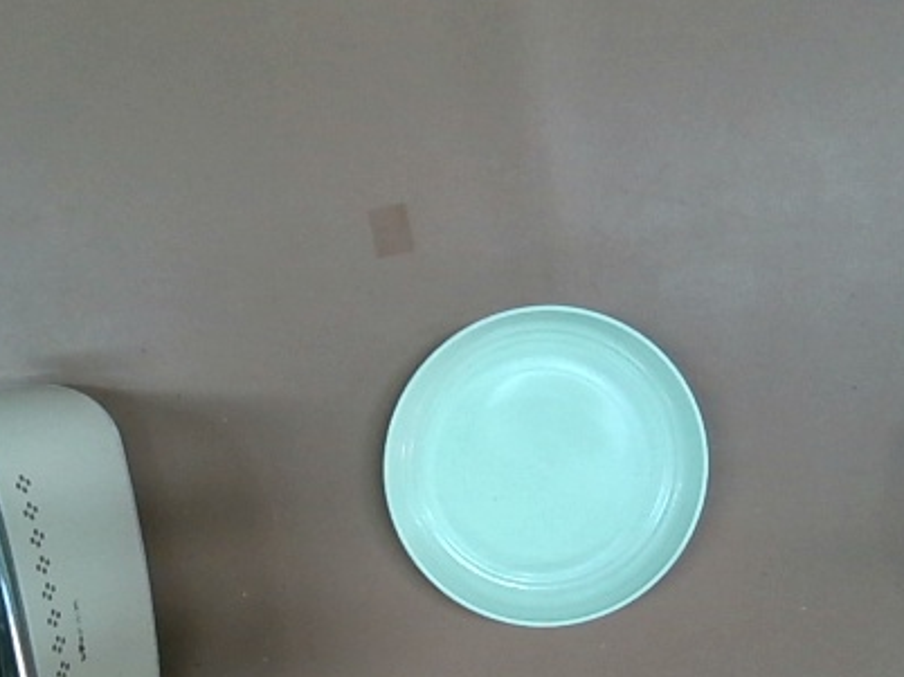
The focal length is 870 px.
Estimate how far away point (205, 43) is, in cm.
52.1
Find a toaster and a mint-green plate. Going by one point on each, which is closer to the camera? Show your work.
Toaster: pixel (1, 486), depth ≈ 38.9 cm
Mint-green plate: pixel (545, 453), depth ≈ 55.0 cm
Depths: 38.9 < 55.0
Closer: toaster
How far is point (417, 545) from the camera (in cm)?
54.5
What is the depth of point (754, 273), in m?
0.545
